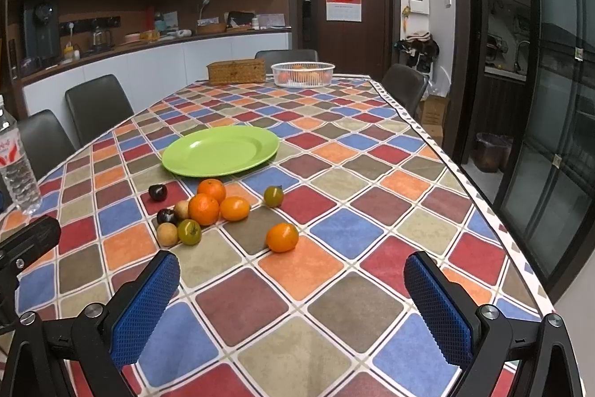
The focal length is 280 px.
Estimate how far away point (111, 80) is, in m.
1.141
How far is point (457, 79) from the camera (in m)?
1.667
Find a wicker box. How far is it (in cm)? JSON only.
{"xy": [246, 69], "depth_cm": 111.3}
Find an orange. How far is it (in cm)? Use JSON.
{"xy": [202, 206], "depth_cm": 31.1}
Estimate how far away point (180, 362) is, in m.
0.169
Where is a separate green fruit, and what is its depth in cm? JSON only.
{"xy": [189, 230], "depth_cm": 28.7}
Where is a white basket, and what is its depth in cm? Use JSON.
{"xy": [301, 73], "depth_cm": 98.2}
